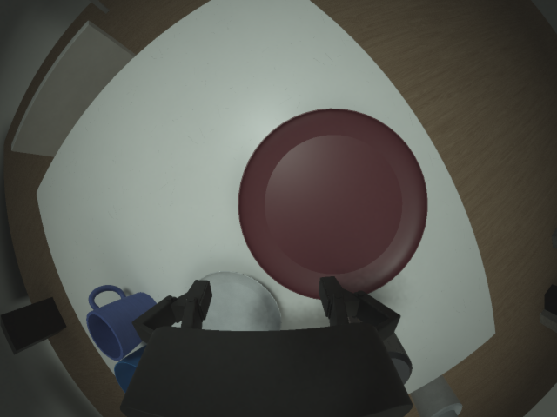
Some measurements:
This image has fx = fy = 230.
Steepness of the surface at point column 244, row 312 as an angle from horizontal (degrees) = 0
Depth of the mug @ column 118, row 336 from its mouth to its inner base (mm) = 104
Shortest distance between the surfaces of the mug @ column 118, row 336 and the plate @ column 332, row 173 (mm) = 197
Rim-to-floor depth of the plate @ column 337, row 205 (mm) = 15
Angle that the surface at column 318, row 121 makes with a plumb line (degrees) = 65
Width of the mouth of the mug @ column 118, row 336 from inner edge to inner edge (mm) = 70
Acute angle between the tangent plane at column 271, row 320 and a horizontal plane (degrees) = 22
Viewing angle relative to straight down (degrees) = 9
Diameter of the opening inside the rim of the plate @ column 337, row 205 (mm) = 224
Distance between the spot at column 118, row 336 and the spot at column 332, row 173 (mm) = 341
